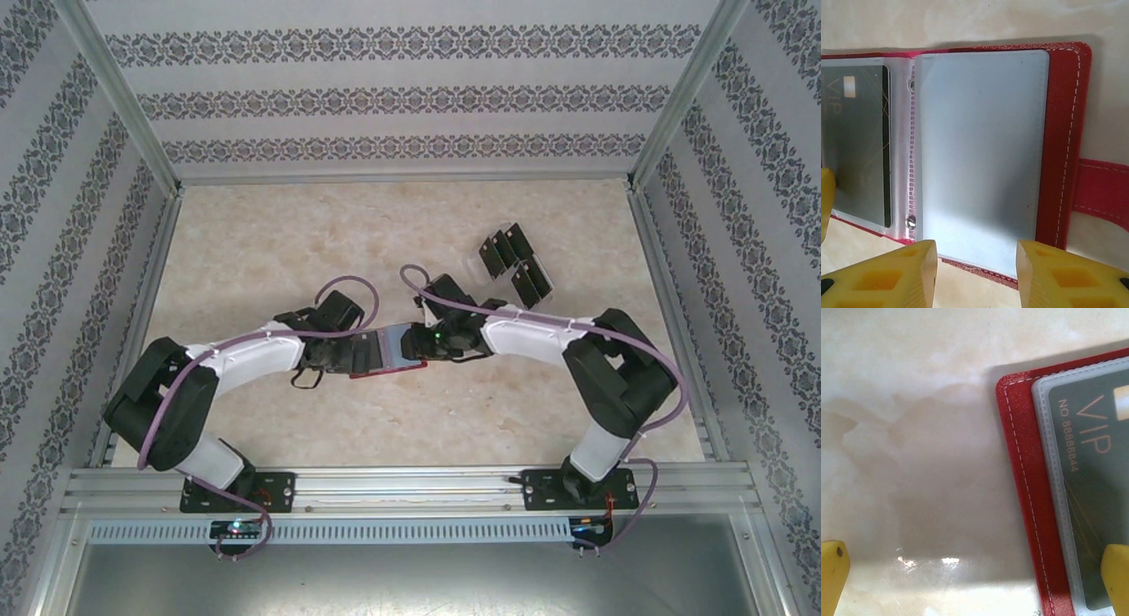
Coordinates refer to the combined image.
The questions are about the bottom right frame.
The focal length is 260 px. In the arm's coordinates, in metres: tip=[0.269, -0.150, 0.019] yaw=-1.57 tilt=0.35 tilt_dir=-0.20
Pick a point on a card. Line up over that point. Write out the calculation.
Card: at (1121, 466)
Spot straight below the gripper: (973, 545)
Offset right in the picture ~ 0.052 m
Offset up in the picture ~ 0.033 m
Picture right, in the arm's axes = (cos(yaw), sin(yaw)) = (cos(-1.57), sin(-1.57)) = (0.001, -1.000)
Picture up, in the arm's axes = (-sin(yaw), cos(yaw)) = (1.000, 0.001)
Move = offset right * picture right + offset up * picture up = 0.052 * (0.001, -1.000) + 0.033 * (1.000, 0.001) = (0.033, -0.052) m
New position = tip + move = (0.269, -0.150) + (0.033, -0.052) = (0.302, -0.202) m
Length of the move = sqrt(0.033**2 + (-0.052)**2) = 0.062 m
Lined up to begin with (within 0.02 m)? 0.062 >= 0.02, so no
